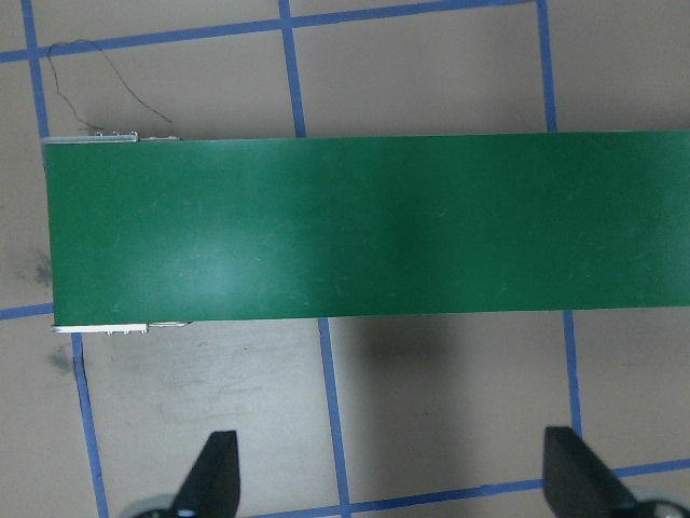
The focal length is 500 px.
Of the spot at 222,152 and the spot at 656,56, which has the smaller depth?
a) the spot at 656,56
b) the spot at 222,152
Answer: b
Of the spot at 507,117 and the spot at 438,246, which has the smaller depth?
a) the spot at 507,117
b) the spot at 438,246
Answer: b
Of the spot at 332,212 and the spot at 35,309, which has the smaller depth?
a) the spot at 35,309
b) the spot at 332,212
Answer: b
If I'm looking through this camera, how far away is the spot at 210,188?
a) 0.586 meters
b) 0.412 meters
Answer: b
